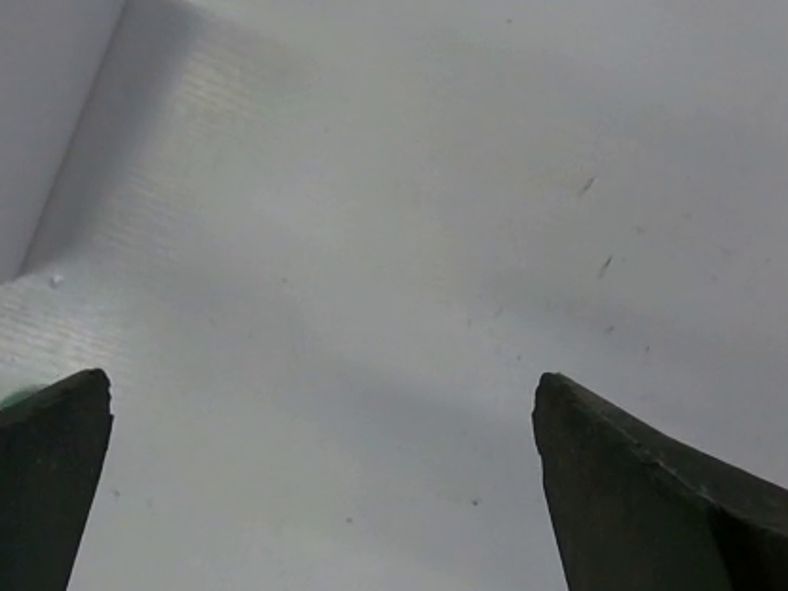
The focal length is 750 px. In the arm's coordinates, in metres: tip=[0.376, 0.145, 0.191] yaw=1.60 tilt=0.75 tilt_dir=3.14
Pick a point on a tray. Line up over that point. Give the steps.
Tray: pixel (38, 92)
Spot straight below the gripper: (325, 287)
Offset right in the image ≈ -0.099 m
Offset up in the image ≈ 0.075 m
Image right, in the arm's axes = (cos(yaw), sin(yaw)) = (cos(1.60), sin(1.60)) = (-0.029, 1.000)
Image up, in the arm's axes = (-sin(yaw), cos(yaw)) = (-1.000, -0.029)
Move = offset right × image right + offset up × image up = -0.099 × (-0.029, 1.000) + 0.075 × (-1.000, -0.029) = (-0.072, -0.101) m
Target = tip + move = (0.376, 0.145) + (-0.072, -0.101) = (0.304, 0.044) m
Distance to move = √((-0.072)² + (-0.101)²) = 0.124 m
Lined up already (within 0.02 m)? 0.124 ≥ 0.02, so no
